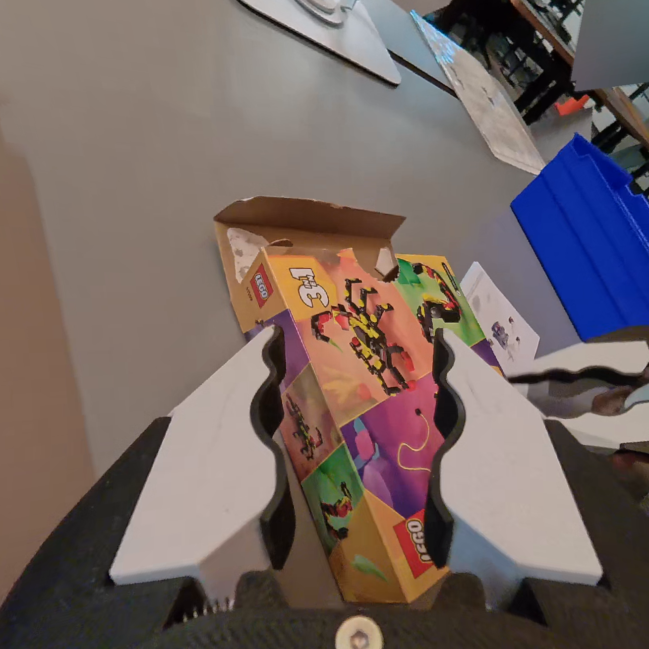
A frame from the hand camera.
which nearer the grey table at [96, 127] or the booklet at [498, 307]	the grey table
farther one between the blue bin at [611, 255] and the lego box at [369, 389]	the blue bin
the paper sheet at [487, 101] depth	70.5 cm
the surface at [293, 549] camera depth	16.2 cm
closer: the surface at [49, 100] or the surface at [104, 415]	the surface at [104, 415]
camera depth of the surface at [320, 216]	24.9 cm
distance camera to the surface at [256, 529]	6.6 cm
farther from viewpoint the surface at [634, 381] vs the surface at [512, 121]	the surface at [512, 121]
